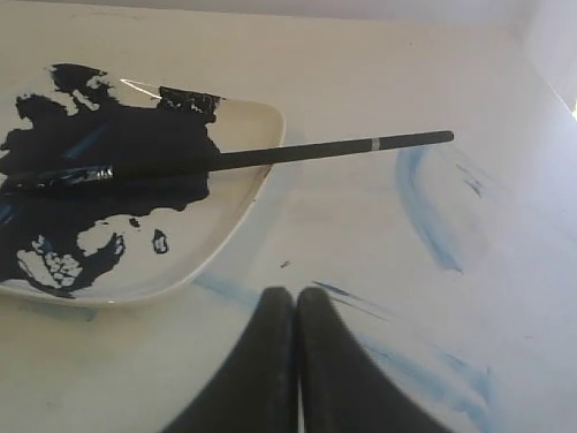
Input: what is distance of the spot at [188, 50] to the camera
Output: 23.8 inches, roughly.
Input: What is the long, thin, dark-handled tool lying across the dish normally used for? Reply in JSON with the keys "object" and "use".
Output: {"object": "paintbrush", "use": "applying paint"}
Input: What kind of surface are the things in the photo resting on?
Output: They are on a pale, smooth tabletop with blue smears on it.
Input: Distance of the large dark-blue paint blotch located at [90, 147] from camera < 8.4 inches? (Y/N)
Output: N
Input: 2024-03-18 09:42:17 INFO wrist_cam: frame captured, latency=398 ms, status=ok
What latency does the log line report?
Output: The log line reports a latency of 398 ms.
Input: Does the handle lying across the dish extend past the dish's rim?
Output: Yes, it extends past the rim.
